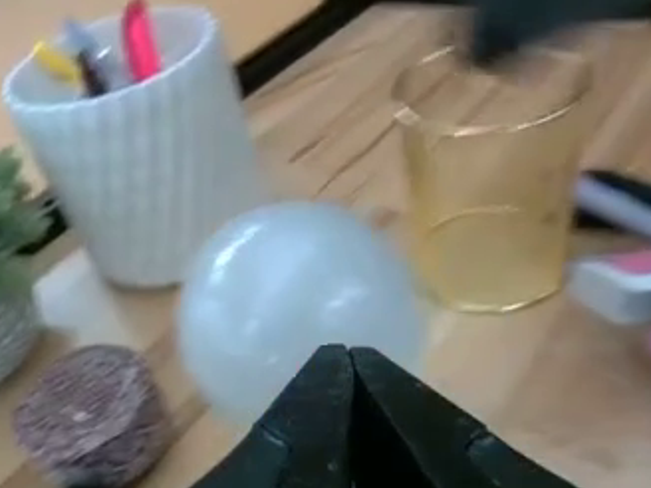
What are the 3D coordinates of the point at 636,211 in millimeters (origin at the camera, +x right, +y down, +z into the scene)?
(148, -15, 322)

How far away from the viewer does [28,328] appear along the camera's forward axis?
325 millimetres

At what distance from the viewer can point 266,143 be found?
47.9 centimetres

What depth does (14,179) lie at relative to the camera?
30.4cm

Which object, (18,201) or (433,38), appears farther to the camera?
(433,38)

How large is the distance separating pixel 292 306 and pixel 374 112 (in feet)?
1.20

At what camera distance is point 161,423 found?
0.893ft

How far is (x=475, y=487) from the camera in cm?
6.1

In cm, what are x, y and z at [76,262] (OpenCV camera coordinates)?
(-16.0, 1.2, 40.0)

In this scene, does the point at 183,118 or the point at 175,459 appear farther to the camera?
the point at 183,118

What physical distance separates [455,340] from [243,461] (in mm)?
253

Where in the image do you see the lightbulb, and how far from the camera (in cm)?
[296, 306], 14.4 cm

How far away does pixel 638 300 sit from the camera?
0.889 feet

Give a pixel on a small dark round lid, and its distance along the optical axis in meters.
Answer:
(90, 419), 0.251 meters

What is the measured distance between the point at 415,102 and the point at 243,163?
0.339 feet

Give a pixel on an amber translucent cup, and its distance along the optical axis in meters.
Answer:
[491, 179], 0.278 meters

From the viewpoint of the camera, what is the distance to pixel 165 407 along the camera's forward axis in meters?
0.28

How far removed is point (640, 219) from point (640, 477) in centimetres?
12.9

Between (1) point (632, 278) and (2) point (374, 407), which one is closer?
(2) point (374, 407)

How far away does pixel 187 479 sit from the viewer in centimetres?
26.8
